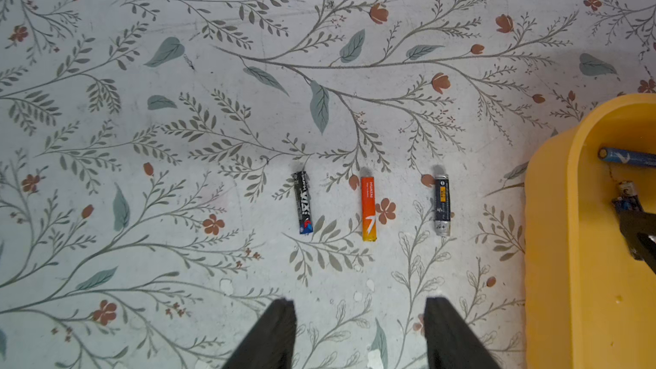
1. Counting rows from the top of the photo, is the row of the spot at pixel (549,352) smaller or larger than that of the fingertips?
larger
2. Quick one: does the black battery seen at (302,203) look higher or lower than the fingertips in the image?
higher
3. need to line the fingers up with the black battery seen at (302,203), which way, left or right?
left
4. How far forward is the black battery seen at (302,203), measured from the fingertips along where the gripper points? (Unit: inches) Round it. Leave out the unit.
4
